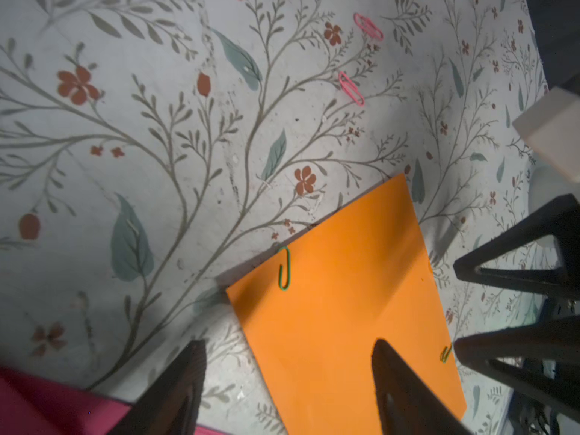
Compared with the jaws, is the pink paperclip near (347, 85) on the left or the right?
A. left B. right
B.
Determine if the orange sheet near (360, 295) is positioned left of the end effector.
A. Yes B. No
B.
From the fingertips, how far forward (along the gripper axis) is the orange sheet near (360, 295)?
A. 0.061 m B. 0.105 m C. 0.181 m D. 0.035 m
A.
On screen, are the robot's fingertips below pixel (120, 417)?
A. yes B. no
B.
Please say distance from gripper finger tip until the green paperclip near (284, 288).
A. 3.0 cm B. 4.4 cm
B.
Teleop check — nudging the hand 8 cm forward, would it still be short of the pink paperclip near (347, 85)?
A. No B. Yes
B.
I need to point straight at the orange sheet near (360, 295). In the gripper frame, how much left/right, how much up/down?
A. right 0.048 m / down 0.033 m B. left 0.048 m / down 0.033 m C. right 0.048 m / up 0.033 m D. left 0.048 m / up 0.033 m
A.
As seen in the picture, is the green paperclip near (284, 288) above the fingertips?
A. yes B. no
A.
